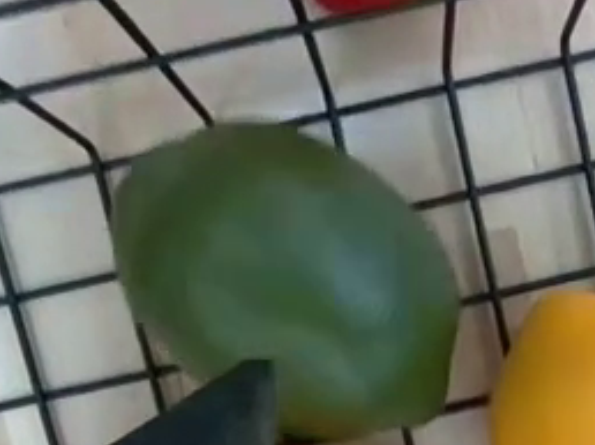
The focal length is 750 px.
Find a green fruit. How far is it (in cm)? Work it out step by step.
Position in the image: (282, 266)
Opposite edges: (129, 176), (447, 377)
Span in the image = √((447 − 129)² + (377 − 176)²) = 376 px
True span ≈ 7.2 cm
Depth = focal length × true span / span in the image = 750 × 7.2 / 376 = 14.4 cm
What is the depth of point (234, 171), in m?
0.135
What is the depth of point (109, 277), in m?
0.178
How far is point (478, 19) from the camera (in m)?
0.174
